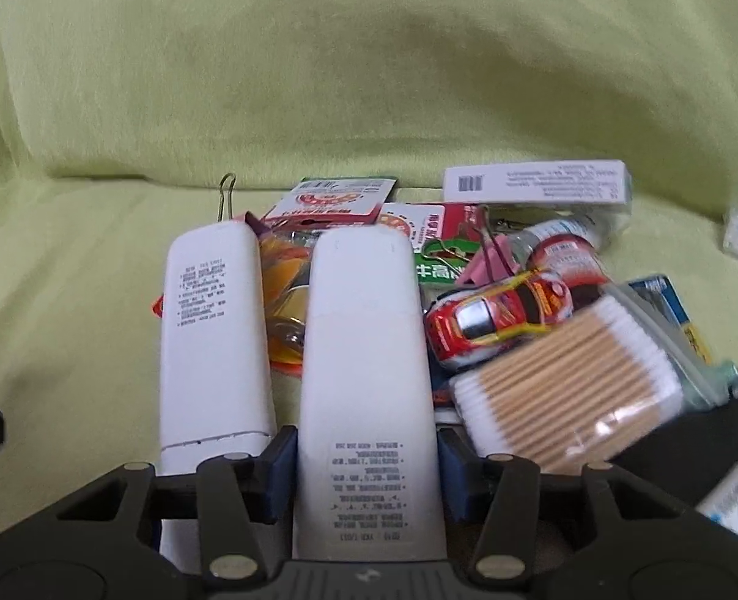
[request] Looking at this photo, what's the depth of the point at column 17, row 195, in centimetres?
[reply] The camera is 51.6cm from the point at column 17, row 195.
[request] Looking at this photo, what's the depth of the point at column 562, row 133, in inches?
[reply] It's roughly 12.0in from the lens.
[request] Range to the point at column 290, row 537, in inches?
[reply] It's about 4.5in away.
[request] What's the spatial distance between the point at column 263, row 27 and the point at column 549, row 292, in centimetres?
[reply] Roughly 31.0cm.
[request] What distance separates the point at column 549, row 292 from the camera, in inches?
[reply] 7.2in, roughly.
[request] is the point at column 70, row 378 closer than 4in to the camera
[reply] No
